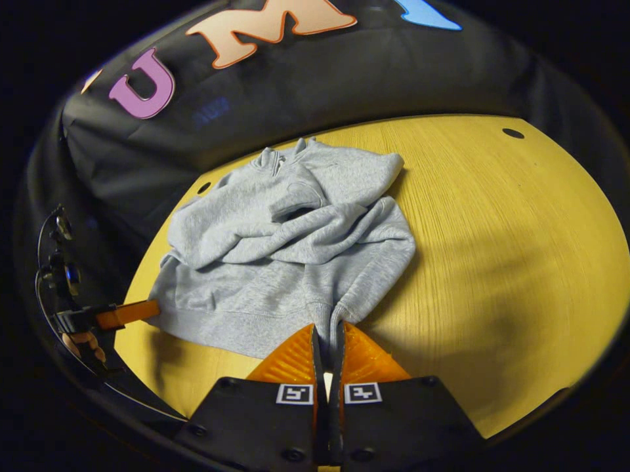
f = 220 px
1. From the viewpoint of this shot, is the spot at <389, 202> under 100 mm away?
No.
2. The spot at <204, 181>: more than 1400 mm from the lens or not?
No.
3. How much further away from here is the spot at <468, 189> than the spot at <261, 335>, in mm? No need to be exact.
Around 29 mm.
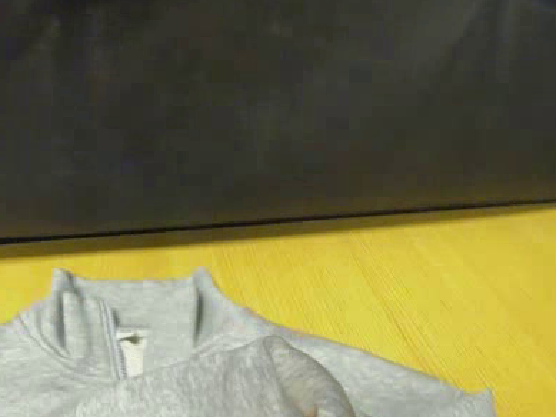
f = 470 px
4. From the viewpoint of this shot, is the spot at <17, 350> under 500 mm away?
Yes.
5. The spot at <505, 282>: more than 200 mm from the lens or not?
Yes.
6. How much further away from here is the spot at <383, 189> than the spot at <119, 2>, in mm? No need to be exact.
Around 181 mm.
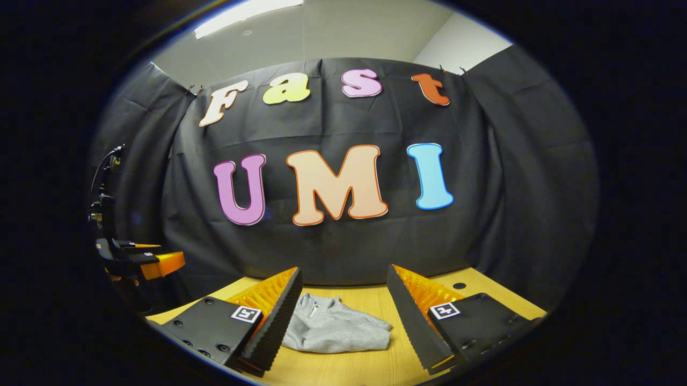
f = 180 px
7. From the viewpoint of this shot, is the spot at <297, 231> under 440 mm away?
No.
8. The spot at <332, 197>: more than 500 mm from the lens or not?
Yes.
9. How much further away from here is the spot at <336, 192> than the spot at <349, 310>, in mm? No need to be exact.
Around 223 mm.
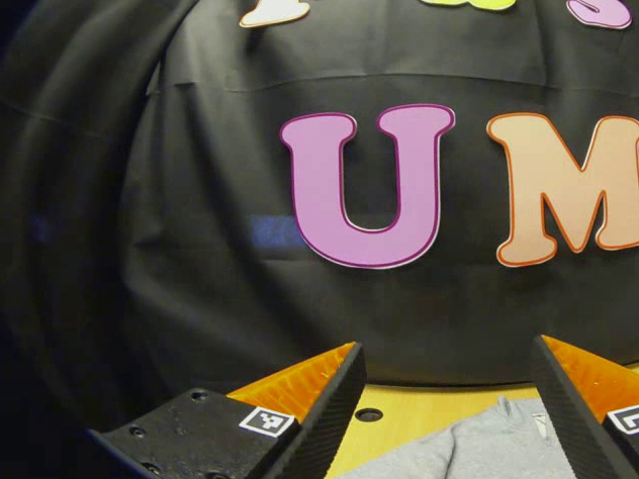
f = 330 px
10. From the viewpoint of this shot, is the spot at <385, 139> under 350 mm away?
No.
11. The spot at <346, 13>: more than 300 mm from the lens or not?
Yes.
